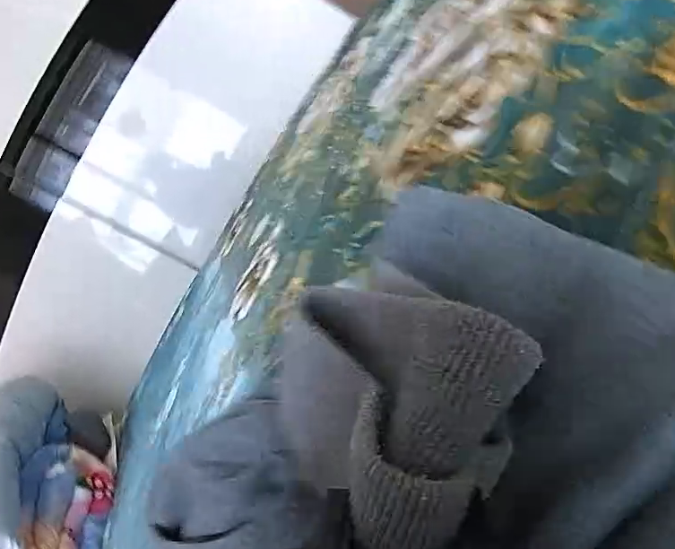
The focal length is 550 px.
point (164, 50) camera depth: 1.69 m.
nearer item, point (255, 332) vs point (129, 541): Point (255, 332).
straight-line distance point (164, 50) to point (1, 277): 0.95 m.
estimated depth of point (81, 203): 1.73 m.
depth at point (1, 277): 1.70 m.
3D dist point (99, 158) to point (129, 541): 1.37 m.
